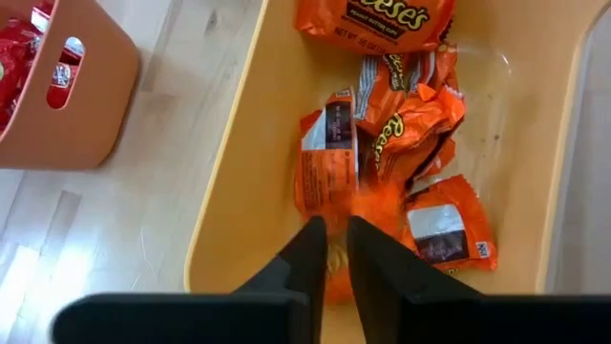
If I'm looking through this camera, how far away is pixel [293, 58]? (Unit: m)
0.172 m
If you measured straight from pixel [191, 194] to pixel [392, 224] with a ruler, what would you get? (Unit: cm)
14.3 cm
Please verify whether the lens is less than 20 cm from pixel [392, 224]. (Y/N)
Y
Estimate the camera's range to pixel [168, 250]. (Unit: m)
0.221 m
